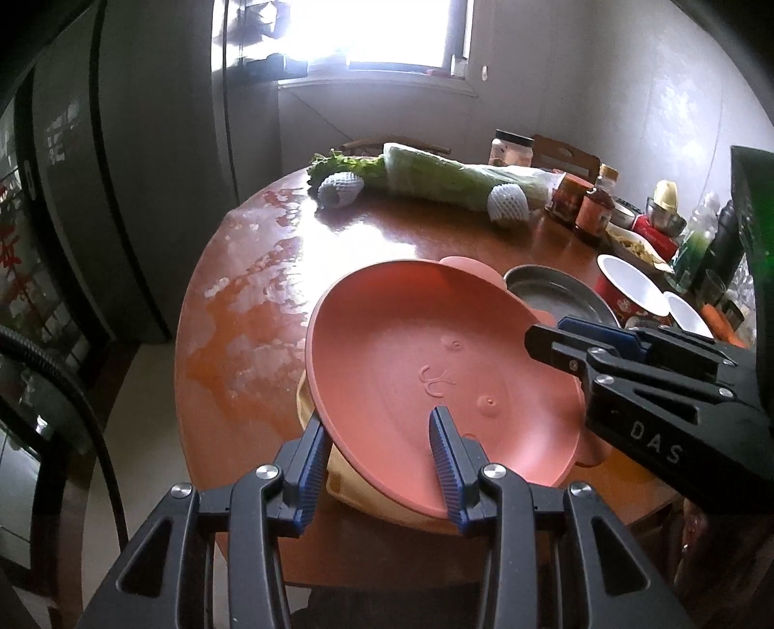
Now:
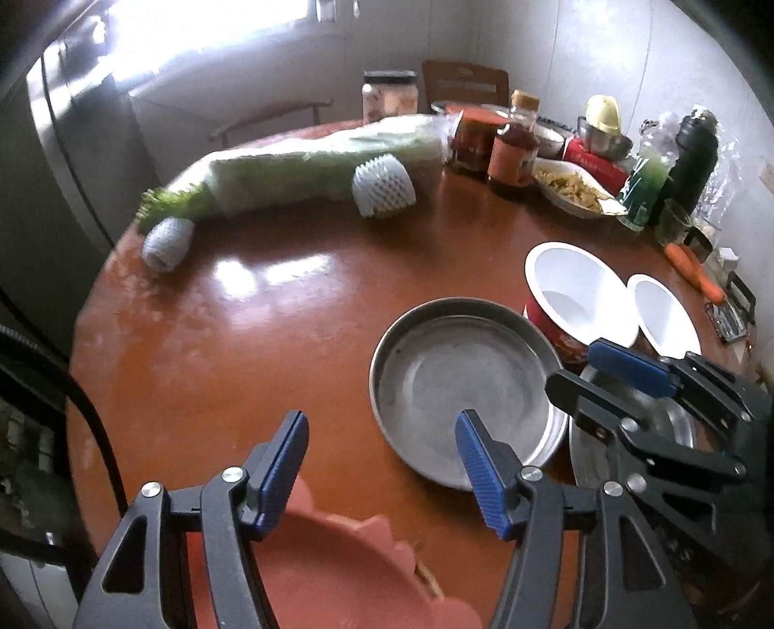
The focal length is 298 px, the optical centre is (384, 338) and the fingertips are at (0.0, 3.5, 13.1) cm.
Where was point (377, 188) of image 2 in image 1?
[507, 202]
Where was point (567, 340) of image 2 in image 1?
[621, 304]
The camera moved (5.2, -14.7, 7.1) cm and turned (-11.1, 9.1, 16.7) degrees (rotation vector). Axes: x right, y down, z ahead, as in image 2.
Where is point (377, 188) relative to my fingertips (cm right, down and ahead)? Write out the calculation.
Match in image 1: (507, 202)
Lens distortion: too large to triangulate
Depth: about 26.4 cm
Right of the camera: about -0.6 cm
Down from the camera: about -14.6 cm
From the fingertips = (right, down, depth) - fingertips = (-0.6, -14.6, 26.4) - (0.0, 3.5, 13.1) = (-0.6, -18.1, 13.3) cm
Between the fingers? no
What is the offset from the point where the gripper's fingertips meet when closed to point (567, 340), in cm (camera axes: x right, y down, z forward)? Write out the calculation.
Match in image 1: (621, 304)
Lens distortion: too large to triangulate
Depth: about 18.1 cm
Right of the camera: about 12.9 cm
Down from the camera: about 0.2 cm
From the fingertips = (right, down, depth) - fingertips = (12.9, 0.2, 18.1) - (0.0, 3.5, 13.1) = (12.9, -3.3, 5.0) cm
Between the fingers? no
